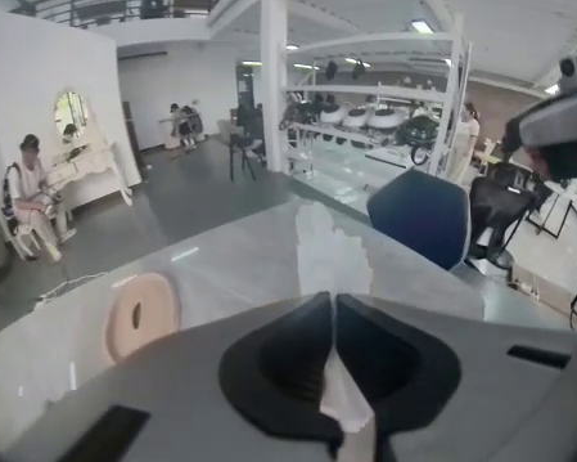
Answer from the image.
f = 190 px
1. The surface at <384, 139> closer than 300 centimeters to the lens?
Yep.
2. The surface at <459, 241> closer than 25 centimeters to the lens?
Nope.
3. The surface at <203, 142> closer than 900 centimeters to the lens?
Yep.
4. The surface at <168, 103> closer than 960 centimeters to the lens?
Yep.
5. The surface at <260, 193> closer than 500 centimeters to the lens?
Yep.
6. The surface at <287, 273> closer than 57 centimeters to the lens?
Yep.
